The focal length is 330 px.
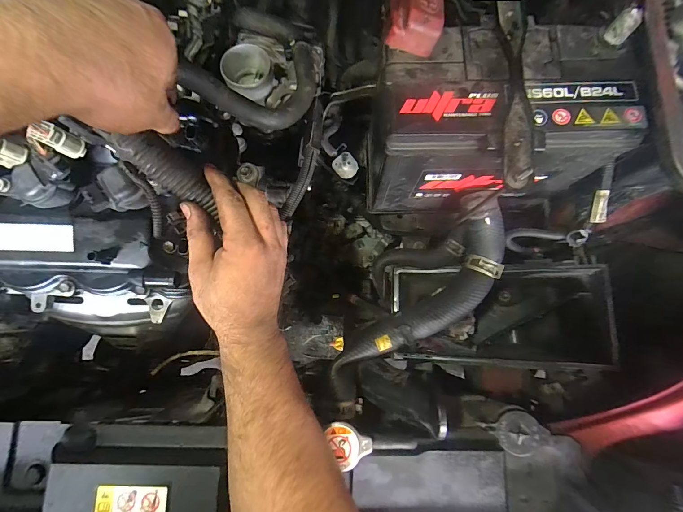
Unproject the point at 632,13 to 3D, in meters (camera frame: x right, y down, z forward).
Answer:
(0.247, -0.206, 0.277)

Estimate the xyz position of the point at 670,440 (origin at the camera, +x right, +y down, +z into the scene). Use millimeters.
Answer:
(314, 177, 312)

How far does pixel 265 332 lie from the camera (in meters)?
0.27

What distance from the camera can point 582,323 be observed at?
1.343 feet

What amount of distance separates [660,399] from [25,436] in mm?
646

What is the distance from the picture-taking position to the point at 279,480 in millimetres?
240

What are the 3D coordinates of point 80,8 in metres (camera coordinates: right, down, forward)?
(-0.126, -0.120, 0.158)

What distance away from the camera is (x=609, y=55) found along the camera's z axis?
0.979 feet

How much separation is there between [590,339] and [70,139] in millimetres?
571

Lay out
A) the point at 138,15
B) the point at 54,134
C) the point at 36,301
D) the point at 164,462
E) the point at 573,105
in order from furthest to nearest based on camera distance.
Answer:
the point at 36,301
the point at 164,462
the point at 573,105
the point at 54,134
the point at 138,15

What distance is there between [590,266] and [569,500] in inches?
9.82

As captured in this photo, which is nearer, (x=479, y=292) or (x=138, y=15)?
(x=138, y=15)

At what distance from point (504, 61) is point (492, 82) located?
0.03 metres

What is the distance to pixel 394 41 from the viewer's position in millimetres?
274

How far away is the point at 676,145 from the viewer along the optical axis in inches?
9.84

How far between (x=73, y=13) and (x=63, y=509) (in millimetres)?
396

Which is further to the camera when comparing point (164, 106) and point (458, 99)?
point (458, 99)

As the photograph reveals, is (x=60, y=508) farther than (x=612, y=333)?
No

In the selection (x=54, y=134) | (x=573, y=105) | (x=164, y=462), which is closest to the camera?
(x=54, y=134)

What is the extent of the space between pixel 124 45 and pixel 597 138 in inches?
14.42

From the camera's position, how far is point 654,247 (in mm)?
482

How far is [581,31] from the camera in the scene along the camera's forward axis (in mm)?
304

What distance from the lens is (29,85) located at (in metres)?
0.14
